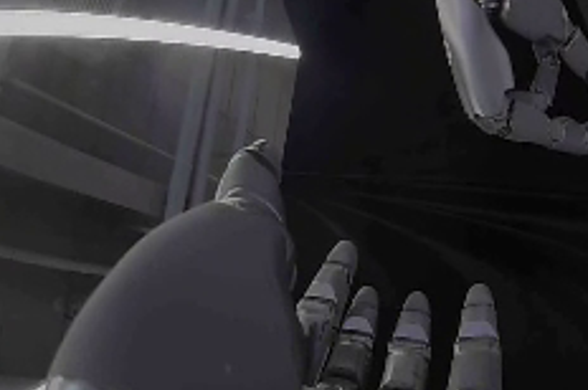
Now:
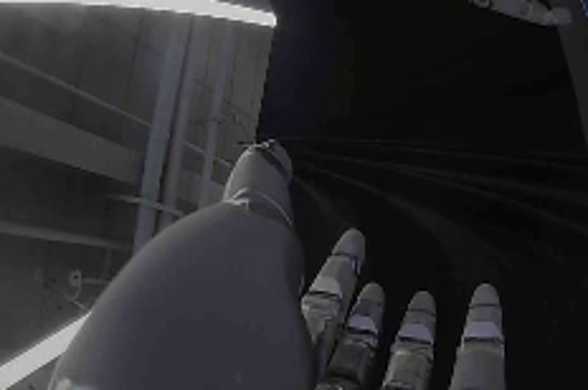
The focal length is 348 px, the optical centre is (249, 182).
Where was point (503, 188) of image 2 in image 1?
[536, 225]
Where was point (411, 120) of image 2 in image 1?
[440, 155]
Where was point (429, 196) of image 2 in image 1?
[460, 235]
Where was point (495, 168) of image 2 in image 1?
[527, 204]
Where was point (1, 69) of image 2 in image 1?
[25, 100]
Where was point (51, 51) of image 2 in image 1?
[76, 84]
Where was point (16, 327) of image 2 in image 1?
[36, 356]
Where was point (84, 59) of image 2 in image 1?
[108, 92]
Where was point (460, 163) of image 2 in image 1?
[491, 199]
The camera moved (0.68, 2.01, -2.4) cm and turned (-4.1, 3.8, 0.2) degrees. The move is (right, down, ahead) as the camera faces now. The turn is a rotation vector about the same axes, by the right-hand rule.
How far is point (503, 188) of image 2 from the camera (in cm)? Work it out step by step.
Match in image 1: (536, 225)
Lens distortion: too large to triangulate
Depth ~ 75.2 cm
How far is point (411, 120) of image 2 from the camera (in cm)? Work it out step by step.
Match in image 1: (440, 155)
Lens distortion: too large to triangulate
Depth ~ 108.1 cm
